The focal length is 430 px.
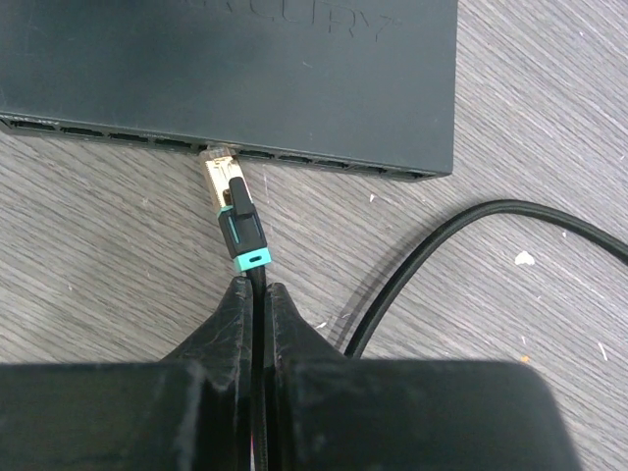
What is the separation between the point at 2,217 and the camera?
0.429ft

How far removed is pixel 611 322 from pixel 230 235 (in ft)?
0.66

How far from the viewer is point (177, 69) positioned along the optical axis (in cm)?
13.0

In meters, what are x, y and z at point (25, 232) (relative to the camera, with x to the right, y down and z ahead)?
(-0.097, -0.001, 0.133)

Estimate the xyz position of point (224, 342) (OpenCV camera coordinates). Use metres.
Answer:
(-0.019, 0.023, 0.088)

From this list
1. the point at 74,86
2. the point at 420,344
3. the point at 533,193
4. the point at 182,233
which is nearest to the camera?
the point at 74,86

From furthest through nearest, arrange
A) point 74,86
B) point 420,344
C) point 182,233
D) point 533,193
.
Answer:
point 533,193, point 420,344, point 182,233, point 74,86

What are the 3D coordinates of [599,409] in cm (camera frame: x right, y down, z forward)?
(13.8, 8.5, 22.0)

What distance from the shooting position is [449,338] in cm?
19.1

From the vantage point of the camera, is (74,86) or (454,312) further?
(454,312)

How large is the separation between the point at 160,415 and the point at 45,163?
0.14m

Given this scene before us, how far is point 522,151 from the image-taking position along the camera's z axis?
0.691 ft

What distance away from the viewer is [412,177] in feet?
0.58

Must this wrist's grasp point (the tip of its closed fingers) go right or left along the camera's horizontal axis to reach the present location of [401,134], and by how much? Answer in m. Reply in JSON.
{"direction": "right", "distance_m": 0.051}

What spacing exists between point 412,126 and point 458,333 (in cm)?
9.3

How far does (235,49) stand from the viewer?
0.14m

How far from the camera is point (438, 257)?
0.626 feet

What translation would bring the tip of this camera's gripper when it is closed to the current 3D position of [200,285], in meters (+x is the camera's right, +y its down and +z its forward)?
(-0.023, -0.002, 0.005)

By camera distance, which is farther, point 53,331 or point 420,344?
point 420,344

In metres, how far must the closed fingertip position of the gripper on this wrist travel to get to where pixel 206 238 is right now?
0.03

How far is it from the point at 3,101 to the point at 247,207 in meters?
0.08

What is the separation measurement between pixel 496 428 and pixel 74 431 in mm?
32

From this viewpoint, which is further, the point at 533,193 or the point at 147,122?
the point at 533,193

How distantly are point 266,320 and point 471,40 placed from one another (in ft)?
0.55

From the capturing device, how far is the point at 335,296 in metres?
0.17

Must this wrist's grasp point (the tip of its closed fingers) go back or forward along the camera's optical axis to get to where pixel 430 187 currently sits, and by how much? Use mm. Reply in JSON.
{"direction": "forward", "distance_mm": 43}

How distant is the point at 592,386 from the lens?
21.9 centimetres
